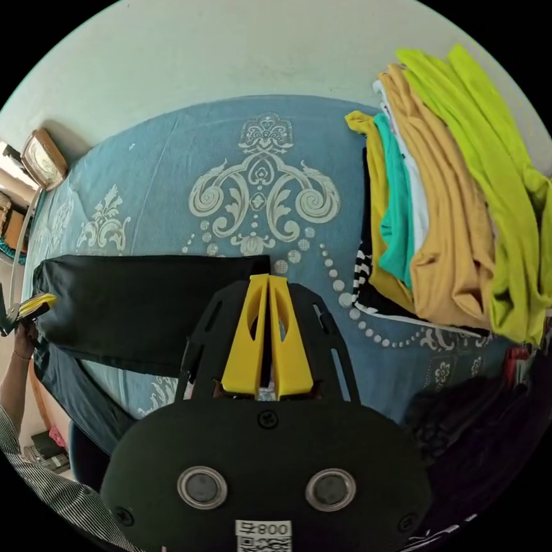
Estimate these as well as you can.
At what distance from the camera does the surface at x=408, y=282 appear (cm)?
About 16.6 cm
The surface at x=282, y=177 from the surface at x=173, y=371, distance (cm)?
About 40.5 cm
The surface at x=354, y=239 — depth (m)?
About 0.279 m
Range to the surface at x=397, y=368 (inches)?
About 9.2 in
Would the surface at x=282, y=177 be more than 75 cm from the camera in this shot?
No
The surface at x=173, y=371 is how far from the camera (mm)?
About 255 mm
